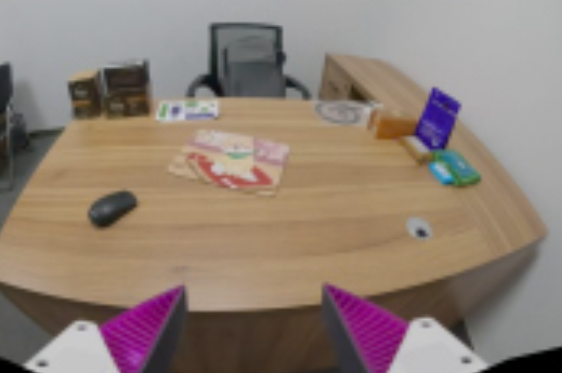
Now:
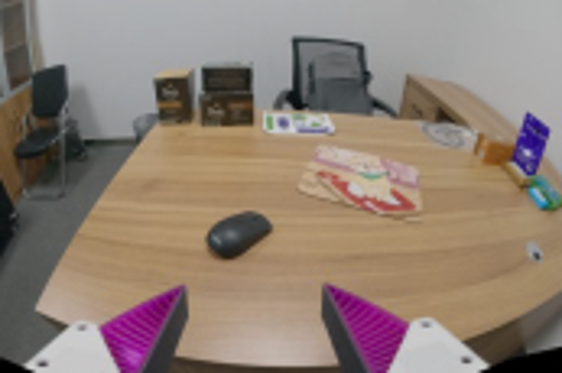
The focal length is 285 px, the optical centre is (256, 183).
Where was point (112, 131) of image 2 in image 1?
[53, 121]
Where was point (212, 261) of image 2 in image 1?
[91, 229]
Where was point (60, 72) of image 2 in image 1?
[5, 71]
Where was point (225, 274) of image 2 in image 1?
[98, 239]
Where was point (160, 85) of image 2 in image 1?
[73, 87]
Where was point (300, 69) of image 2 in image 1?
[217, 54]
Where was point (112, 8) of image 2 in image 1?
[51, 5]
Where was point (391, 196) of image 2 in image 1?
[250, 173]
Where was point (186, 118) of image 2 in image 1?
[96, 112]
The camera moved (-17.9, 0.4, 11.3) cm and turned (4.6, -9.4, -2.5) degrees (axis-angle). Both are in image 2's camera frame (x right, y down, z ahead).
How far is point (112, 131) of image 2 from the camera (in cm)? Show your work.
Match in image 1: (53, 121)
Lens distortion: too large to triangulate
Estimated depth: about 213.1 cm
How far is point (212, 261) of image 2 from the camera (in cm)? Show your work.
Match in image 1: (91, 229)
Lens distortion: too large to triangulate
Estimated depth: about 41.1 cm
